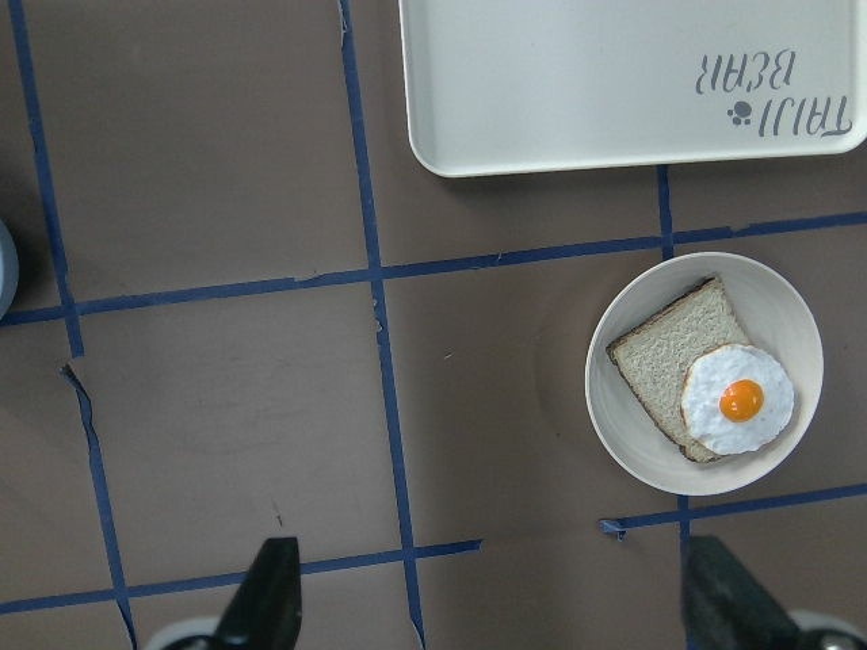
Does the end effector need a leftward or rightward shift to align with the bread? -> right
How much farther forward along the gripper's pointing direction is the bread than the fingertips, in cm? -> 35.1
